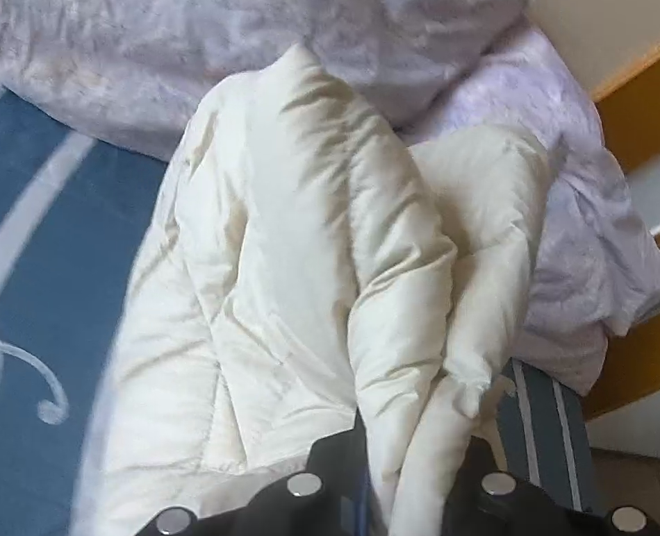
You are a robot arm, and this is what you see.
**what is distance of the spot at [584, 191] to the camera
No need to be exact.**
Approximately 18 in.

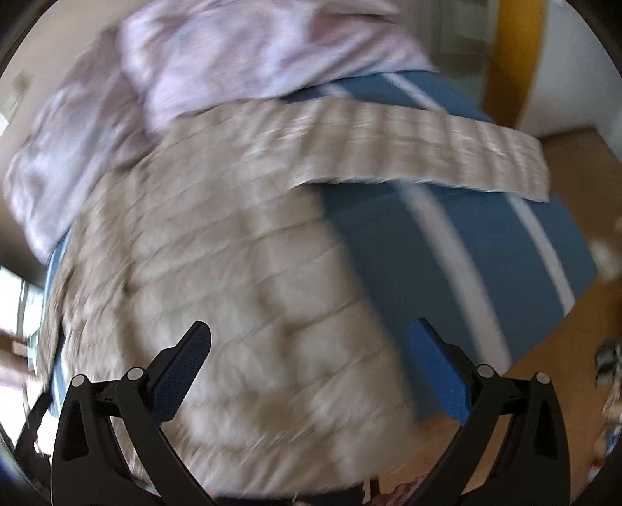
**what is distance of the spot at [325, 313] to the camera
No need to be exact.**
Approximately 8 in.

